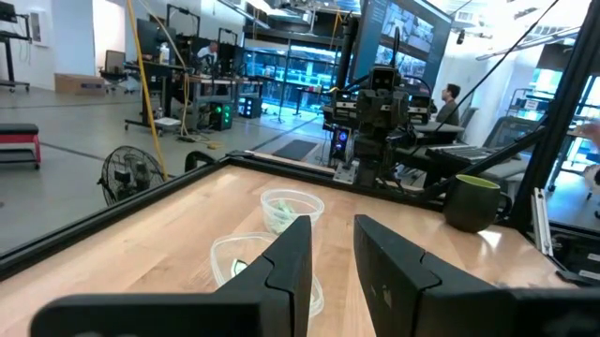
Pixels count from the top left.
- camera range to point 502,29: 4.44 metres
- sensor-to-point 132,76 distance: 5.87 metres
- point 63,33 distance from lens: 5.42 metres
- camera-nearest of point 37,208 and point 297,152: point 37,208
- point 99,97 range from camera: 5.84 metres
- point 244,281 depth from viewpoint: 0.06 metres
